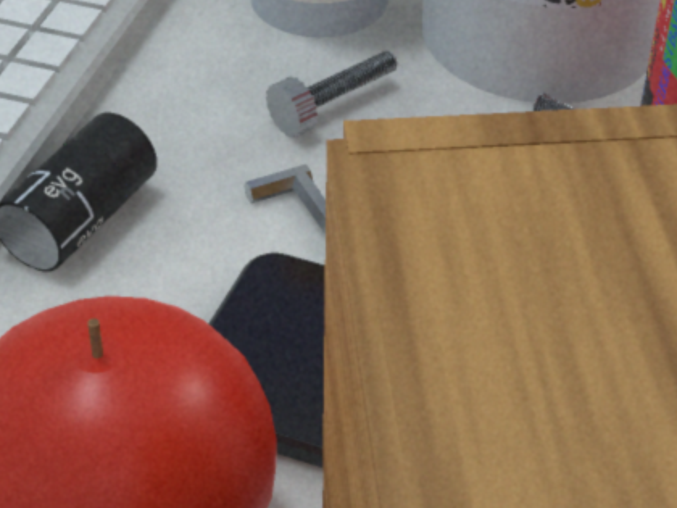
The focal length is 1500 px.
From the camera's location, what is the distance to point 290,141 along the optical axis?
50.5 centimetres

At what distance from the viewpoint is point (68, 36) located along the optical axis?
0.52 meters

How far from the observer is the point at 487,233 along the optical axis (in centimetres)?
24.8

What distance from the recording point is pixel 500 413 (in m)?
0.22

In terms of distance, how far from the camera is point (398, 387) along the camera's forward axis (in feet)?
0.73

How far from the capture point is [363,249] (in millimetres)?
244
